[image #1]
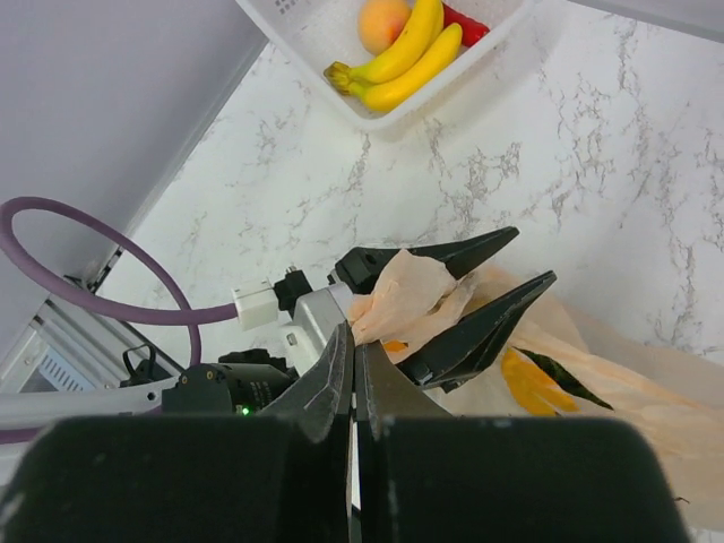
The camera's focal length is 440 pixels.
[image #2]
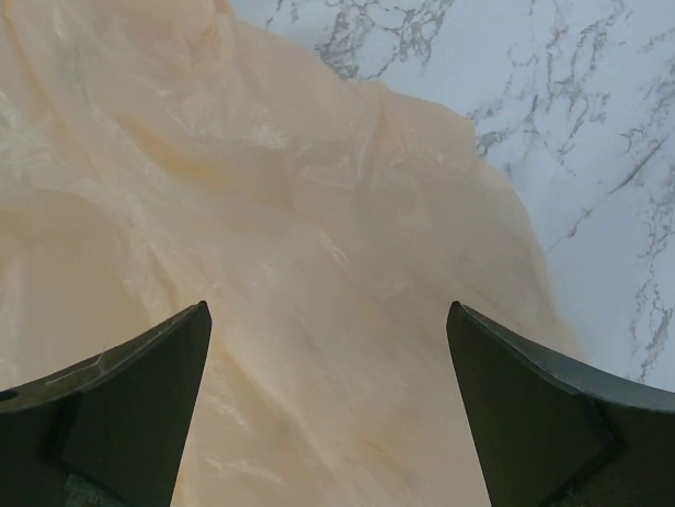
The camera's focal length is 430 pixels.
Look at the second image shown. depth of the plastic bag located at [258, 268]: 24 cm.
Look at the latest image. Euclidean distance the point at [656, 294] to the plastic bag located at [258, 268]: 23 cm.
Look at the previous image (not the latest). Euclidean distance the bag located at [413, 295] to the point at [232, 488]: 13 cm.
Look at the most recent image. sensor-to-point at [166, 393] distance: 11 cm.
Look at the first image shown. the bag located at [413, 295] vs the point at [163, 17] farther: The point at [163, 17].
